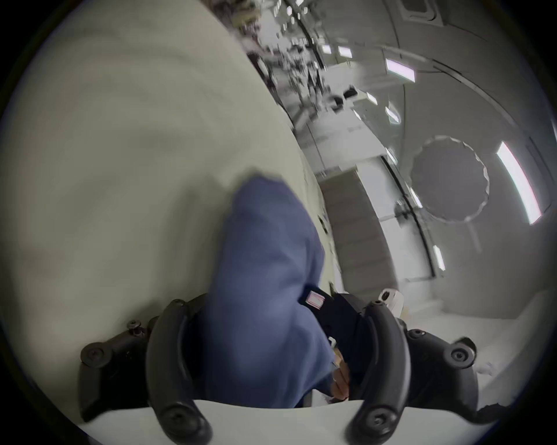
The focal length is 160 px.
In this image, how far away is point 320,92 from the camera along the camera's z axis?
1.74 metres

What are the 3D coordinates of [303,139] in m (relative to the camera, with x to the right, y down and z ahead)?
(0.569, -1.920, 3.416)

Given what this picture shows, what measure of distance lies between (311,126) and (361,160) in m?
1.73

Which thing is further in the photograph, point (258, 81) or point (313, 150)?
point (313, 150)

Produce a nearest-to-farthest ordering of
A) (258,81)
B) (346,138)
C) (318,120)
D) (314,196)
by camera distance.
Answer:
(258,81)
(314,196)
(346,138)
(318,120)

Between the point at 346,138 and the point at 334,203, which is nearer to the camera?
the point at 334,203

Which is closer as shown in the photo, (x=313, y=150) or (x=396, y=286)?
(x=396, y=286)

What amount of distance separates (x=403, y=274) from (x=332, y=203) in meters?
5.10

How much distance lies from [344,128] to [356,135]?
0.39 meters

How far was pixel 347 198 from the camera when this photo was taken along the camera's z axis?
1131 millimetres

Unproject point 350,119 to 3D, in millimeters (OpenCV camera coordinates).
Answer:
(1663, -2405, 3086)

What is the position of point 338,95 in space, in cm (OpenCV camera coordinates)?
(87.2, -187.4, 183.9)

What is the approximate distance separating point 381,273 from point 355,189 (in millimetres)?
637

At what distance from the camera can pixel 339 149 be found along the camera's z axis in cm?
282.7

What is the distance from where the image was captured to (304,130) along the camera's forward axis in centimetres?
356.7

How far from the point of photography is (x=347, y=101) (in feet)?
6.37

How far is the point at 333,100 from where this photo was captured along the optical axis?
1.87m

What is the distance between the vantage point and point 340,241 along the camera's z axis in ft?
3.33

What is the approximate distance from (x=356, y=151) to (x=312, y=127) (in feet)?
4.80

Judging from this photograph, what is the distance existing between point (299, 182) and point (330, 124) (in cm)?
371.4

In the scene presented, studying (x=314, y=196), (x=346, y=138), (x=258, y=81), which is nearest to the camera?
(x=258, y=81)

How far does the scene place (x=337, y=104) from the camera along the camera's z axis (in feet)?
6.20

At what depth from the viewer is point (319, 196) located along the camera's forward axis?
3.248 ft
